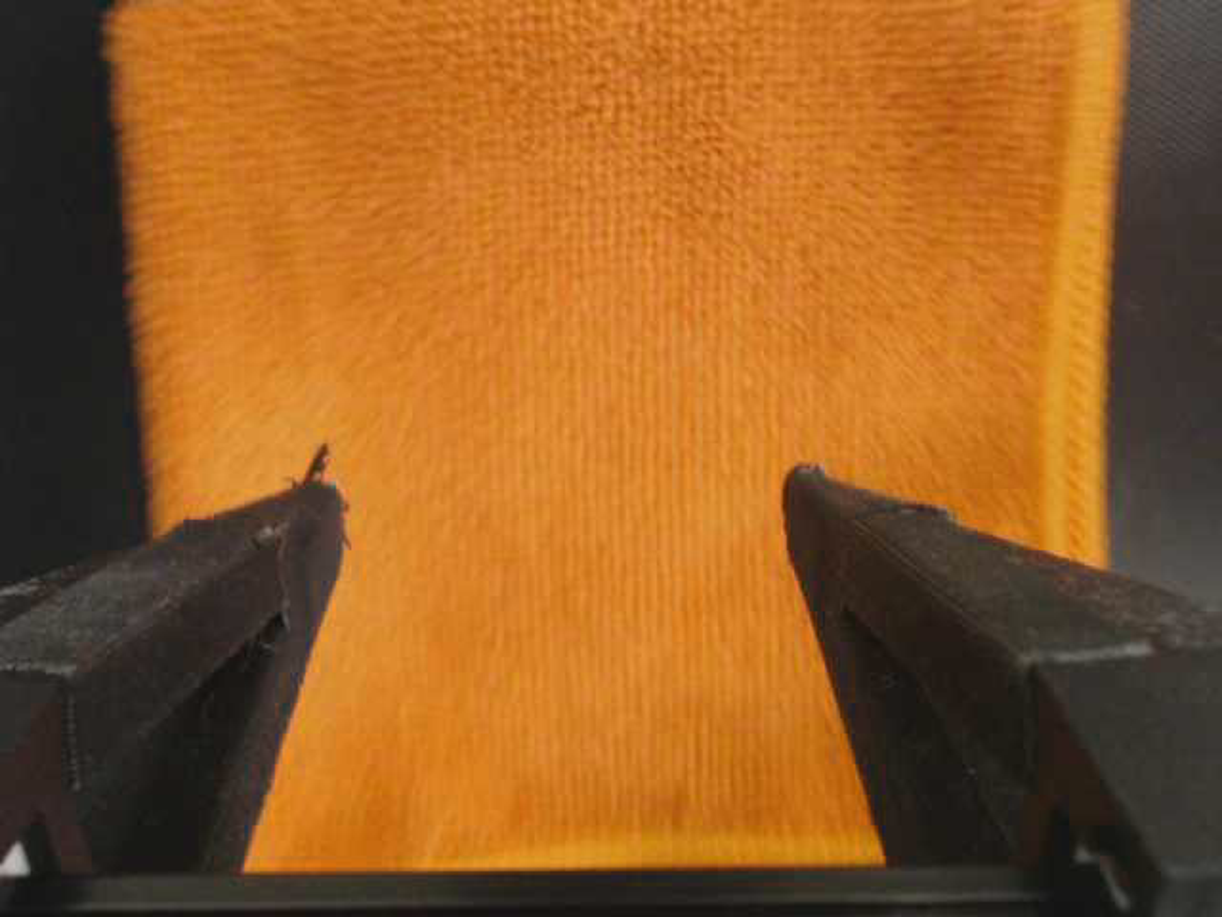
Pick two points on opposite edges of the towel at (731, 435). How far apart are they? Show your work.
True size ≈ 15.4 cm
Edge pixels: (147, 435), (1102, 435)
Size in pixels = 1102 - 147 = 955 px
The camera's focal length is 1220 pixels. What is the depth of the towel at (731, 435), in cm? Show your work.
Depth = focal length · true size / size in pixels = 1220 · 15.4 / 955 = 19.7 cm
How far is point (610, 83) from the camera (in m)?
0.184
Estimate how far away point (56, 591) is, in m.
0.105
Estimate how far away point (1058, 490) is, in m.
0.193
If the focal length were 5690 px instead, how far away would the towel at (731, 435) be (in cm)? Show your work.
Depth = focal length · true size / size in pixels = 5690 · 15.4 / 955 = 91.8 cm
